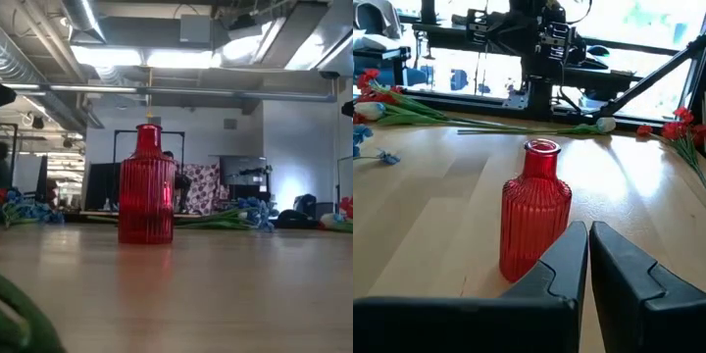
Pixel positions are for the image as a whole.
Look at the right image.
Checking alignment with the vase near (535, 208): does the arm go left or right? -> Left.
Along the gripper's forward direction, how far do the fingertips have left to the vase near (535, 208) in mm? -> About 134 mm.
